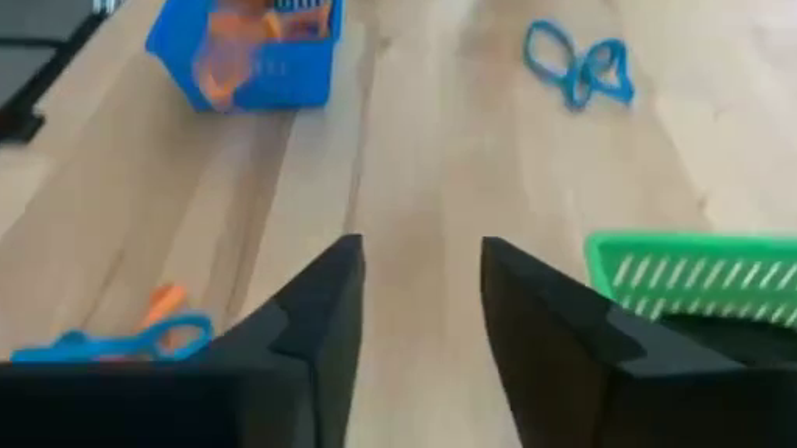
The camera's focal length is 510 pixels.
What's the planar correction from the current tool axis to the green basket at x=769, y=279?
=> The gripper should go 5.7 in to the right and 2.1 in down.
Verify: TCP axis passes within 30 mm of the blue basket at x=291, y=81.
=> no
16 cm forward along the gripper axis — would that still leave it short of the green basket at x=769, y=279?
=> no
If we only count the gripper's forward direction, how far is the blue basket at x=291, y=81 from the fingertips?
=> 8.5 in.
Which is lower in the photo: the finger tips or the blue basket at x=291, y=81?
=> In the photo, the finger tips appear lower than the blue basket at x=291, y=81.
